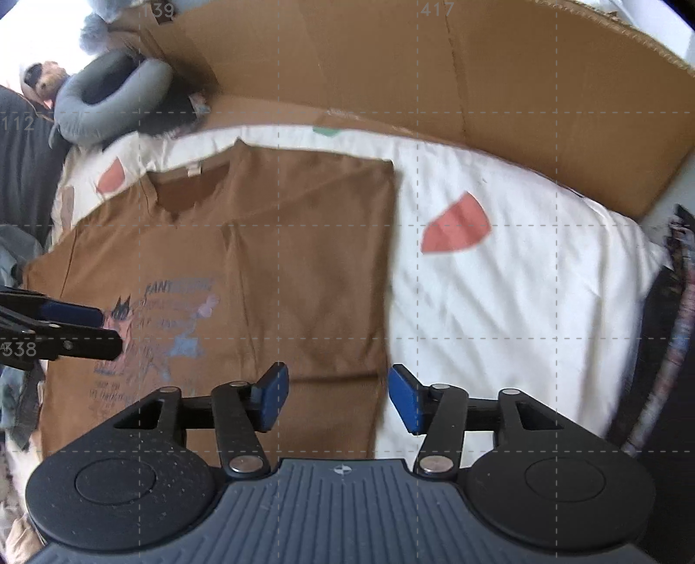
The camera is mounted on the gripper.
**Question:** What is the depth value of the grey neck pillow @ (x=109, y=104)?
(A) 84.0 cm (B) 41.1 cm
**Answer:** B

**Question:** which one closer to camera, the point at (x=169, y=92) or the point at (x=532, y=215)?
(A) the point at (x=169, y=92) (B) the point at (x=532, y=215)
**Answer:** B

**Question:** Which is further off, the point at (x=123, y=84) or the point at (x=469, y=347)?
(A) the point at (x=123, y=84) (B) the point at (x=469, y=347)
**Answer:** A

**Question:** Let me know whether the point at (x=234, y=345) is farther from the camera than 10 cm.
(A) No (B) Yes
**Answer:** B

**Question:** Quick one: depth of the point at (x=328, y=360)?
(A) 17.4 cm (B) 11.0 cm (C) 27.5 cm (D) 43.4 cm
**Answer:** C

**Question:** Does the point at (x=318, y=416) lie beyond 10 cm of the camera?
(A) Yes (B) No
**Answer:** A

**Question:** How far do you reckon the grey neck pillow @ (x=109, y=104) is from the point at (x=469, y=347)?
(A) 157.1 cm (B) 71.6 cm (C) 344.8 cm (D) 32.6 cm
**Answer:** B

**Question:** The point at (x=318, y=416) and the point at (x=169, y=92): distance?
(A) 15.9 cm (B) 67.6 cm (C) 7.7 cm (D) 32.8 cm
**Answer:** B

